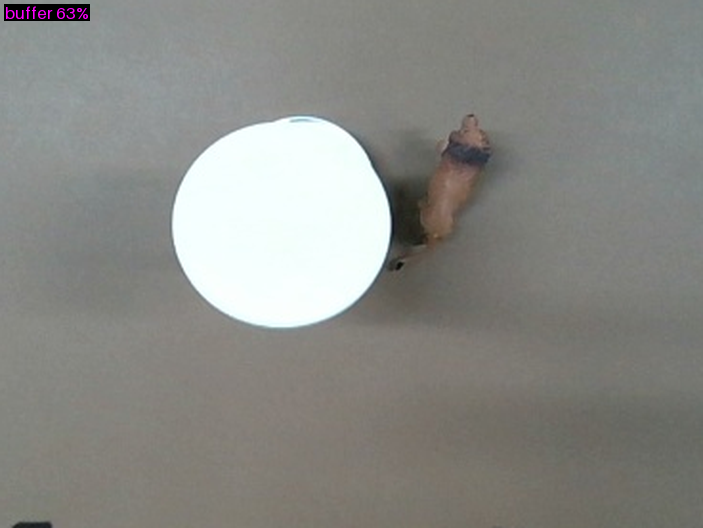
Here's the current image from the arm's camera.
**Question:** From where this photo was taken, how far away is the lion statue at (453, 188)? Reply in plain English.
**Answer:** I'd estimate 55.4 cm.

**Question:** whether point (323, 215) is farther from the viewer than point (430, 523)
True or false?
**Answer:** False.

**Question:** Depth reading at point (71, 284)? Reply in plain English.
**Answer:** I'd estimate 61.9 cm.

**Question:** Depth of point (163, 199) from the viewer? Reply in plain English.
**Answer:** Close to 61.2 cm.

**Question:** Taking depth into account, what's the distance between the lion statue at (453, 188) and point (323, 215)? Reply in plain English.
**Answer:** Somewhere around 18.6 cm.

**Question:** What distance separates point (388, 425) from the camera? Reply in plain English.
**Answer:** 63.1 cm from the camera.

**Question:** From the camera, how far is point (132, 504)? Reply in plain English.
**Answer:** 63.8 cm from the camera.

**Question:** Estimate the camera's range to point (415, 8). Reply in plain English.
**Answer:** Estimated at 59.9 cm.

